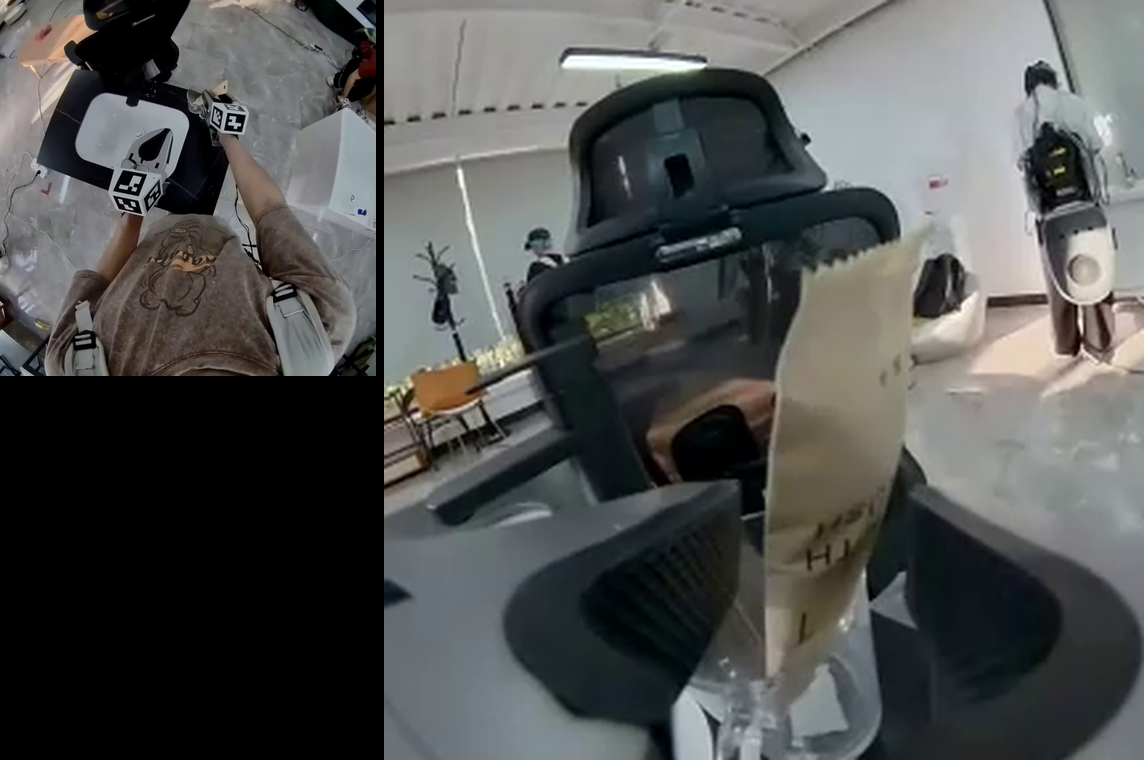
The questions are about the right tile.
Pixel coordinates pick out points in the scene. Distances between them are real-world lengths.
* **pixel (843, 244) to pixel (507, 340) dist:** 416.0 centimetres
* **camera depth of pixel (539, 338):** 49.0 centimetres
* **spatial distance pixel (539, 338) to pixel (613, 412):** 25.3 centimetres
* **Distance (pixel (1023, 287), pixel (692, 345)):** 306.3 centimetres
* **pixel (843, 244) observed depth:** 47.7 centimetres
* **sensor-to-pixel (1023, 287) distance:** 264.9 centimetres
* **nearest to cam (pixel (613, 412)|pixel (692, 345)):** pixel (613, 412)
